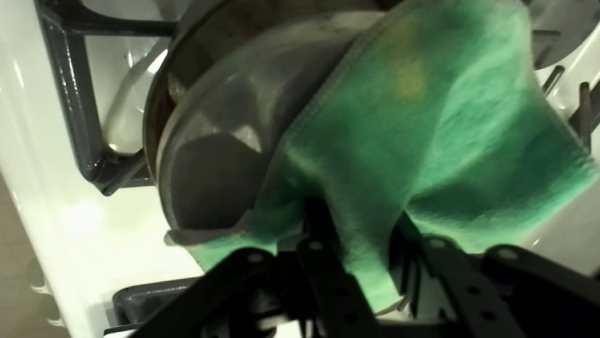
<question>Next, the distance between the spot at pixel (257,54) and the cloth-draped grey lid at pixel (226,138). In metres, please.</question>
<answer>0.031 m</answer>
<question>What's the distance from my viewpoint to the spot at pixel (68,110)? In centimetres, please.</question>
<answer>25.5 cm</answer>
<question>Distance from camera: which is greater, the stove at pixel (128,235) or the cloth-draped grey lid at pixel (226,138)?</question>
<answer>the stove</answer>
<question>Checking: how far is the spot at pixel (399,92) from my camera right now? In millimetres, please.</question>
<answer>128 mm</answer>
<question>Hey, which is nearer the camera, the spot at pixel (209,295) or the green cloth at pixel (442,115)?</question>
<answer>the spot at pixel (209,295)</answer>
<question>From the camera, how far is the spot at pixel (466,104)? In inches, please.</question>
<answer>5.7 in</answer>
